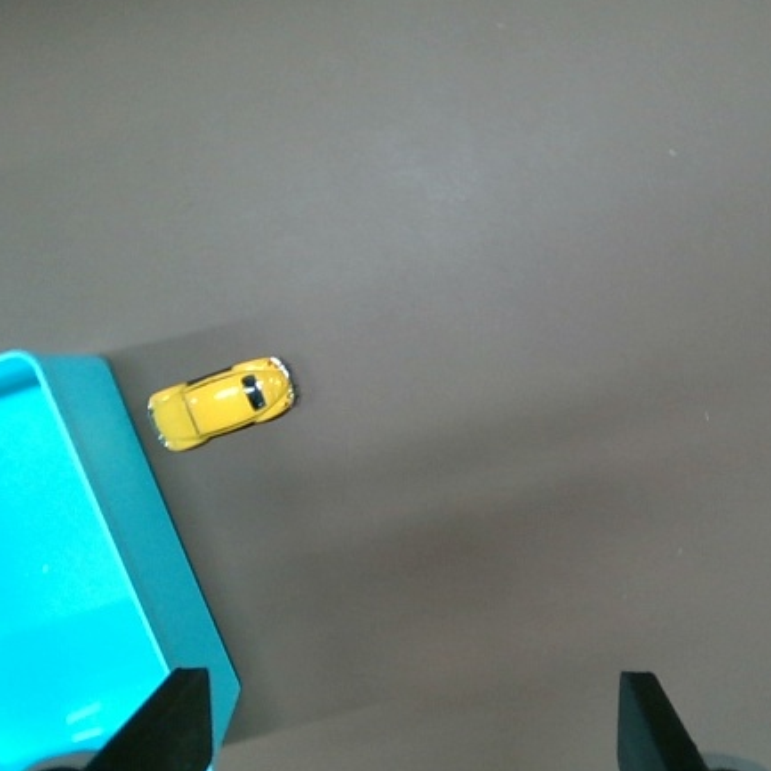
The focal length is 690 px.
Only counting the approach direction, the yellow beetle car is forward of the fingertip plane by thirty-four centimetres.
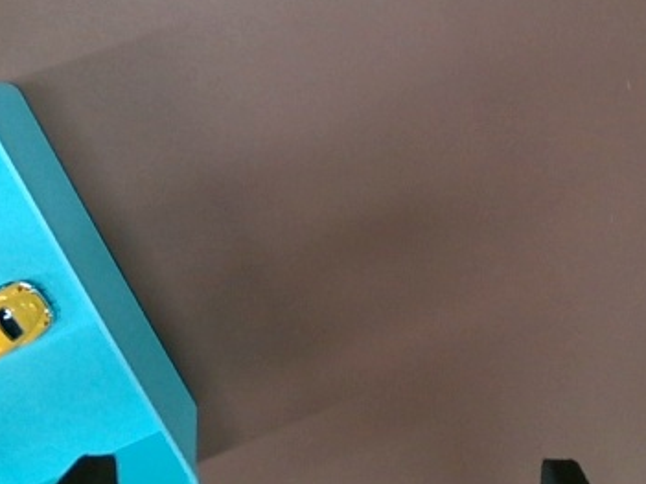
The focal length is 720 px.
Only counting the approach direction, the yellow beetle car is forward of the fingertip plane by thirty-five centimetres.
